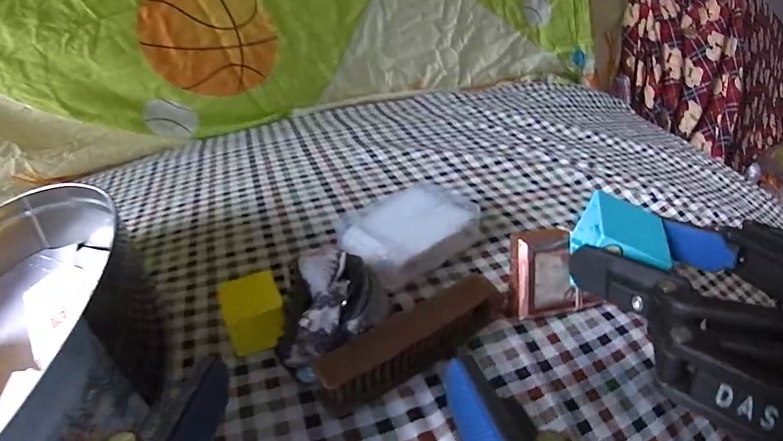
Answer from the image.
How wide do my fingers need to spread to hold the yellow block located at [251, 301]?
Around 1.1 in across.
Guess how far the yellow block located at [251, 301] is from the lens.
Approximately 7.3 in.
